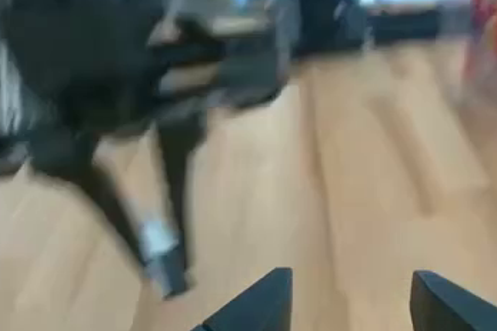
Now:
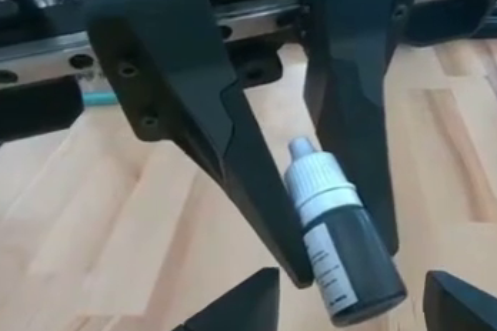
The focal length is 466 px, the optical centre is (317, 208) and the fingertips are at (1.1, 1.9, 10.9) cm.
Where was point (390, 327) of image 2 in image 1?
[353, 318]
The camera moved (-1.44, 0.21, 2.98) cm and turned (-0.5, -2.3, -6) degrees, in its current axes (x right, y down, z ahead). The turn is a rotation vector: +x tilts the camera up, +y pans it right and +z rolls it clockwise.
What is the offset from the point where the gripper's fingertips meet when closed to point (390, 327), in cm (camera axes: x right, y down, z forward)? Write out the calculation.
Same point in image 1: (353, 318)
Lens distortion: small
Without the rotation = (353, 318) rotated by (0.5, 2.3, 6) degrees = (360, 318)
Disparity in x = 360 - 390 = -30 px
Pixels from centre = 360 - 317 = 43 px
Depth = (focal length × move right - pixels from centre × move ahead) / disparity = (466 × (-1.44) - 43 × 2.98) / (-30) = (-671.04 - 128.14) / (-30) = -799.18 / (-30) = 26.6 cm
Right of the camera = (x - centre x) × depth / focal length = (390 - 317) × 26.6 / 466 = 4.2 cm
Down from the camera = (y - centre y) × depth / focal length = (327 - 208) × 26.6 / 466 = 6.8 cm
From the fingertips = (right, down, depth) - fingertips = (4.2, 6.8, 26.6) - (1.1, 1.9, 10.9) = (3.1, 4.9, 15.7) cm
Would closing now pinch that exact spot? no
